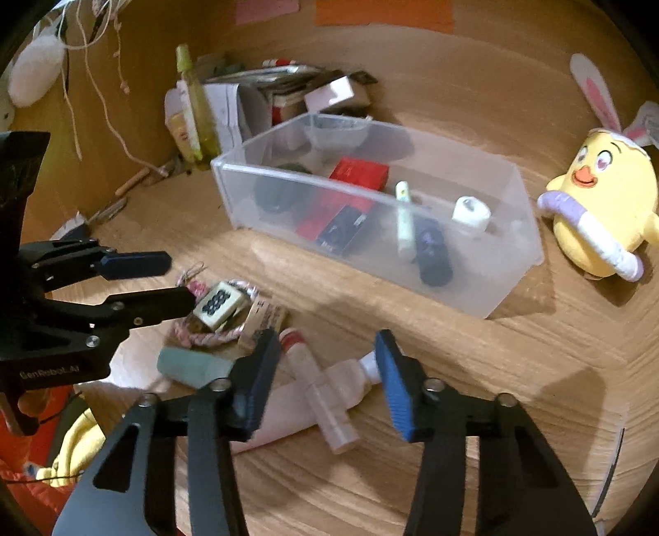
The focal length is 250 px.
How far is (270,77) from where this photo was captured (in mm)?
239

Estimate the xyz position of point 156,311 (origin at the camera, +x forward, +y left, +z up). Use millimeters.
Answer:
(110, 88, -20)

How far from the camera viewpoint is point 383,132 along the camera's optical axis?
24.6 centimetres

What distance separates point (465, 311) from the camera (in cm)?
17.1

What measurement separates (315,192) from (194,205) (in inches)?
7.98

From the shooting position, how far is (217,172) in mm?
191

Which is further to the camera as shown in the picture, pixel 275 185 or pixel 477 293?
pixel 275 185

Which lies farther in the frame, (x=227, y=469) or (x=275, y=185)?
(x=275, y=185)

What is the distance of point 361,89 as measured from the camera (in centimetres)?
29.3

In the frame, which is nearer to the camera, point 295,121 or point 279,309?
point 279,309

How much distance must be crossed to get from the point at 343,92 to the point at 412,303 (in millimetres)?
274

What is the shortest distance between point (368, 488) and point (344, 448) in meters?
0.041

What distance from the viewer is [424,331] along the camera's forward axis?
164mm

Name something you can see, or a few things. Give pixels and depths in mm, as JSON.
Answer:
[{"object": "dark rounded bottle", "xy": [276, 193], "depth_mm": 181}, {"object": "small black carton", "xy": [341, 229], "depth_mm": 177}, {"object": "dark purple cylinder", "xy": [433, 251], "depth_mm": 148}, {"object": "white tape roll", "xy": [472, 212], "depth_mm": 213}, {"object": "soft pink squeeze tube", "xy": [312, 391], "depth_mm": 119}, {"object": "glossy red box", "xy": [358, 175], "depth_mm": 251}]

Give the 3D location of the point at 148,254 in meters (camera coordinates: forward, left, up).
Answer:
(0.144, 0.121, 0.013)

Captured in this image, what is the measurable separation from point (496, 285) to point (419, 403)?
11.2 centimetres

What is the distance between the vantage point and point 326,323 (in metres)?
0.172

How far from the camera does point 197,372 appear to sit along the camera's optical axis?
134mm
